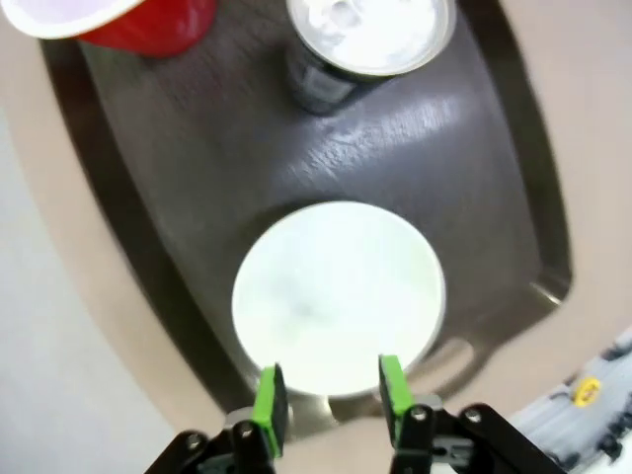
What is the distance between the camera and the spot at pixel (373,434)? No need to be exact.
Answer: 28 cm
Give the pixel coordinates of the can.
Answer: (370,40)
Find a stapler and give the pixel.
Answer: I can't answer that: there isn't a stapler in the photo.
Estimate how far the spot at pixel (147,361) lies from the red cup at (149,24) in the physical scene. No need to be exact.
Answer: 23 cm
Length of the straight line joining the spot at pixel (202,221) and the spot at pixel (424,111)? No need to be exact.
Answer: 16 cm
